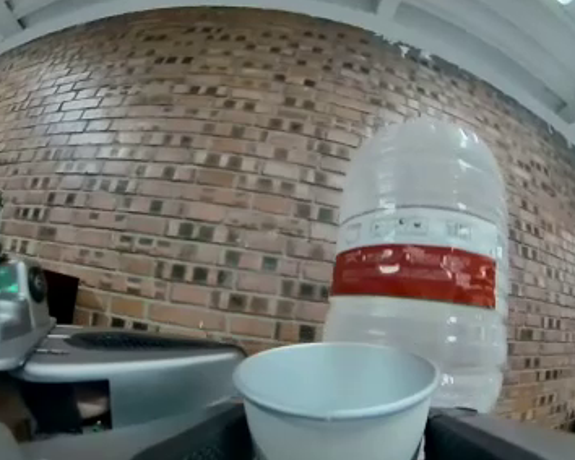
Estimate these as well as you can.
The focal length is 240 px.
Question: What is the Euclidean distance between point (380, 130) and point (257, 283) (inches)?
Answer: 19.4 in

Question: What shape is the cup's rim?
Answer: Round

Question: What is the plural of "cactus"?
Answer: Cacti or cactuses

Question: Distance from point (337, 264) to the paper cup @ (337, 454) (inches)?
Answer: 10.0 in

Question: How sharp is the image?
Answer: The image is somewhat soft, with fine details such as the small label print blurred.

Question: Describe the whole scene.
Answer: A pale cup is in the foreground, with a large clear plastic bottle with a red and white label behind it. A brick wall fills the background below a white ceiling. Grey and black equipment is visible at the lower left.

